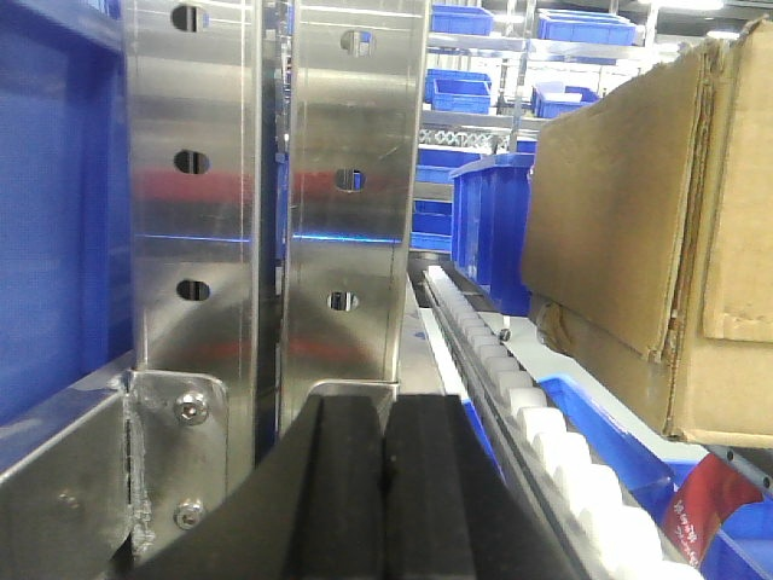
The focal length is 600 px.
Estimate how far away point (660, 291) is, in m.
0.311
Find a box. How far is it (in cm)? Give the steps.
Pixel: (647, 266)
Opposite edges: (647, 74), (647, 423)
Size in pixels = 423 − 74 = 349 px
True size ≈ 19.4 cm
Depth = focal length × true size ÷ size in pixels = 600 × 19.4 ÷ 349 = 33.4 cm
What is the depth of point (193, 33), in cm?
21.3
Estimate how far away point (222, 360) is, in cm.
24.2
